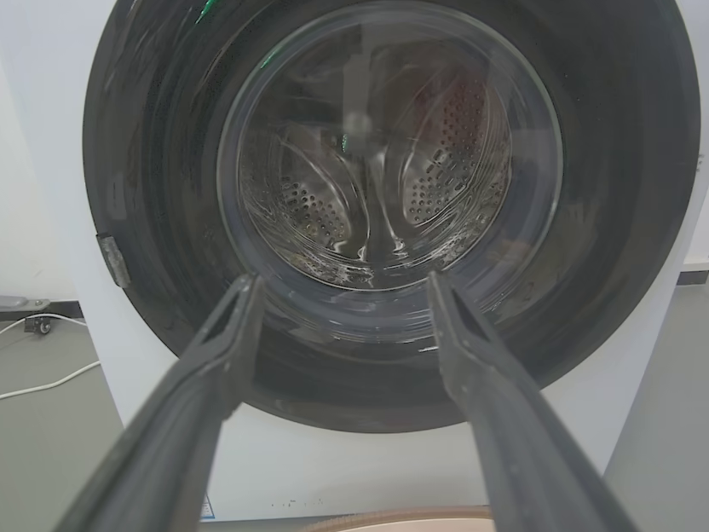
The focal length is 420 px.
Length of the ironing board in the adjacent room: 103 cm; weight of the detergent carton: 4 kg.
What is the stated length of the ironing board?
103 cm.
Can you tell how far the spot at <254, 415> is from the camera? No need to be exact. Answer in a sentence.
Looking through the camera, the spot at <254, 415> is about 19 inches away.
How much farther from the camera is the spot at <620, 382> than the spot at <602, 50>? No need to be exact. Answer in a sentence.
Along the optical axis, the spot at <620, 382> lies beyond the spot at <602, 50> by 7 inches.
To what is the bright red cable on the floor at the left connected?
The cable is white, not red.
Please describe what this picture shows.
The picture shows the dark, round, closed door of a white front-loading appliance with a perforated metal drum behind the glass, with grey gripper fingers extending towards it.
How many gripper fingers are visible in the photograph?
Two.
